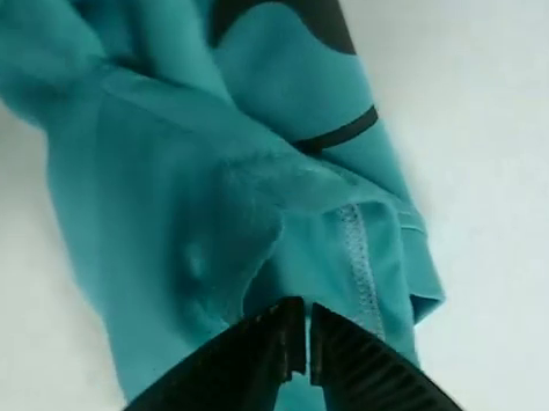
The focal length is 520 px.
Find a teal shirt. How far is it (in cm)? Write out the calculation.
Pixel: (183, 195)
Edges: (56, 210), (370, 91)
Span in pixels = √((370 - 56)² + (210 - 91)²) = 336 px
True span ≈ 8.8 cm
Distance = focal length · true span / span in pixels = 520 · 8.8 / 336 = 13.6 cm
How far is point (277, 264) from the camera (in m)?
0.140
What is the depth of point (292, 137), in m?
0.142
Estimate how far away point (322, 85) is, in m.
0.138
